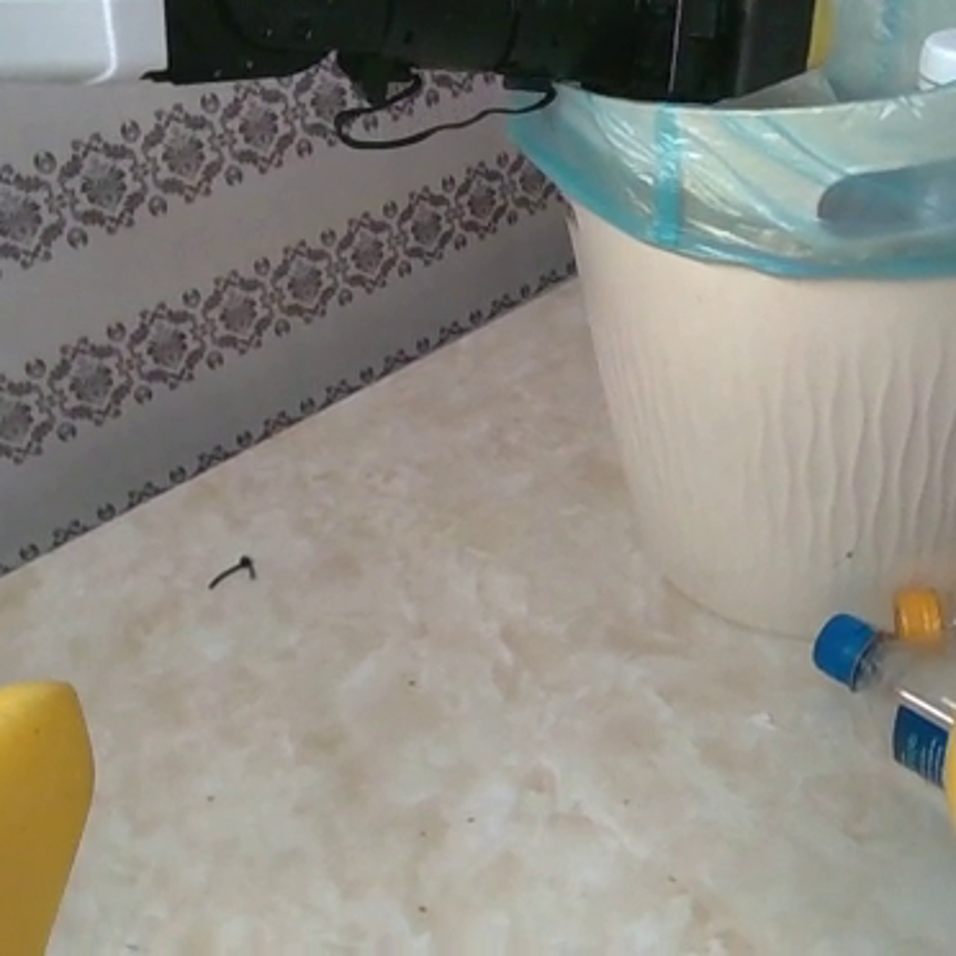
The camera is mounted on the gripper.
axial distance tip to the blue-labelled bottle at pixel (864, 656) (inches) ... 12
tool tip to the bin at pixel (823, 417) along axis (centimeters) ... 31
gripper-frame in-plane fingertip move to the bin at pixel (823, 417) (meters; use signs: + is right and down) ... [0.13, 0.14]
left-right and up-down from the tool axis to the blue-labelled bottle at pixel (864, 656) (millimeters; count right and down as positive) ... [164, 262]
